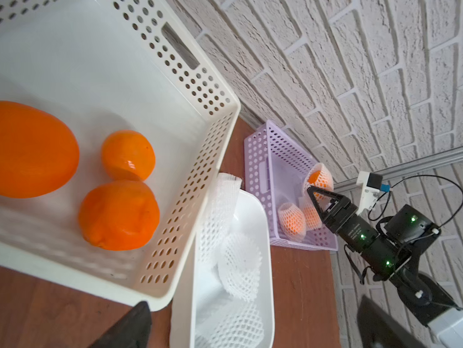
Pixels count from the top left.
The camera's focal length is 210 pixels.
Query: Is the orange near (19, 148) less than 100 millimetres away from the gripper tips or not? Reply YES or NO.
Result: NO
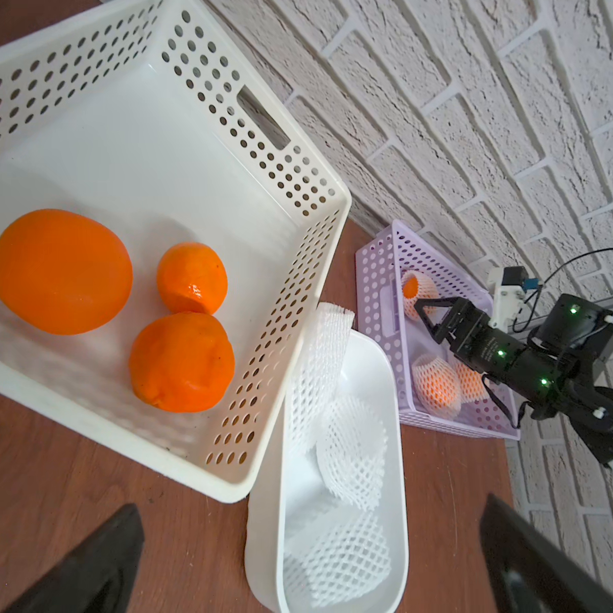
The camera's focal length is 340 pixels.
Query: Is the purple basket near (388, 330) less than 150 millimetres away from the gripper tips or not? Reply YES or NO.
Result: NO
